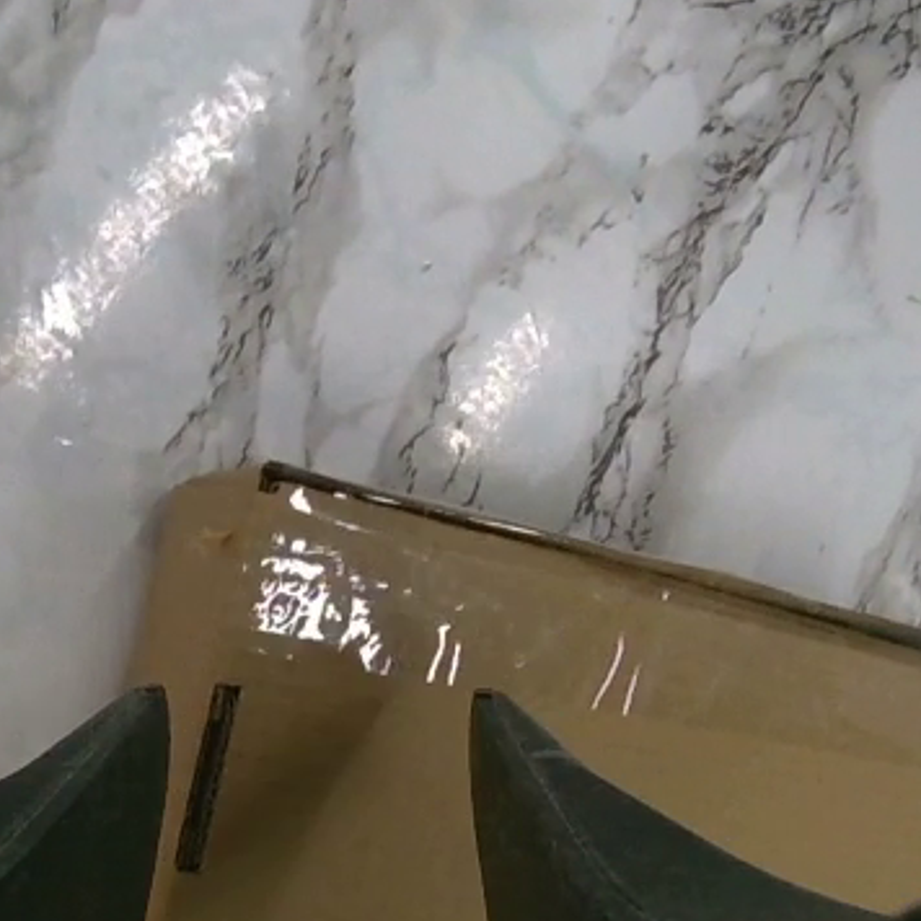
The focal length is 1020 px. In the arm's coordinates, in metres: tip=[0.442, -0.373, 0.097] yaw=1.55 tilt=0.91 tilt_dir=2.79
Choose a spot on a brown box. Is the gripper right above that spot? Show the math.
Brown box: at (327, 617)
Where the gripper would land: (286, 699)
Gap right in the image: about 0.007 m
Gap up in the image: about 0.012 m
Image right, in the arm's axes = (cos(yaw), sin(yaw)) = (cos(1.55), sin(1.55)) = (0.021, 1.000)
Image up, in the arm's axes = (-sin(yaw), cos(yaw)) = (-1.000, 0.021)
Move = gap right * image right + gap up * image up = 0.007 * (0.021, 1.000) + 0.012 * (-1.000, 0.021) = (-0.012, 0.007) m
Goal = tip + move = (0.442, -0.373) + (-0.012, 0.007) = (0.430, -0.366) m
Distance to move = sqrt((-0.012)^2 + 0.007^2) = 0.014 m
Lined up (within 0.02 m)? 0.014 < 0.02, so yes
